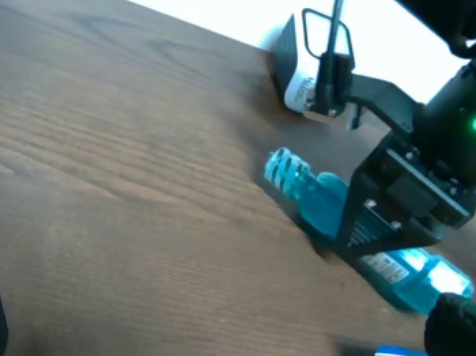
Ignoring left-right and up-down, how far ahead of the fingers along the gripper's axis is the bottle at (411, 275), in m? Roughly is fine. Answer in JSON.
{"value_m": 0.18}

